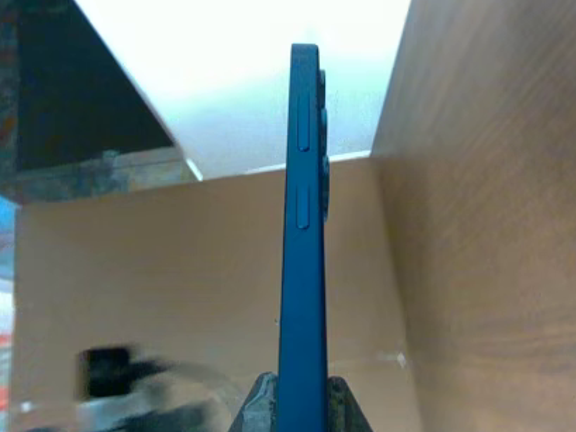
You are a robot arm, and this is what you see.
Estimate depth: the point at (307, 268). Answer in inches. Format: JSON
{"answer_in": 3.5}
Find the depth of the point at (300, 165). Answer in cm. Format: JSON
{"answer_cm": 10.8}
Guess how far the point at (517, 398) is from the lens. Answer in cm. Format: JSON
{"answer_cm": 38.8}
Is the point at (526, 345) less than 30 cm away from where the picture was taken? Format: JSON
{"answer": false}
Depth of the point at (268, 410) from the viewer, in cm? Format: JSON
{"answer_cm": 7.4}
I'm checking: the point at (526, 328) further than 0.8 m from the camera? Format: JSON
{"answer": false}
